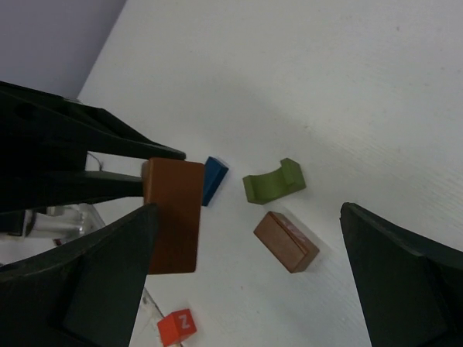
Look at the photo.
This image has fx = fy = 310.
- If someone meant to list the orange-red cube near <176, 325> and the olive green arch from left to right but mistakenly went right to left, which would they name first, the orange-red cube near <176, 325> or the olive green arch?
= the olive green arch
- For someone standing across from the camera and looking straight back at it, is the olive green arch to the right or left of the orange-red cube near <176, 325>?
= left
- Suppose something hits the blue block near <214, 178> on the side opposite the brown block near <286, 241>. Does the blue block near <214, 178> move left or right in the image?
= right
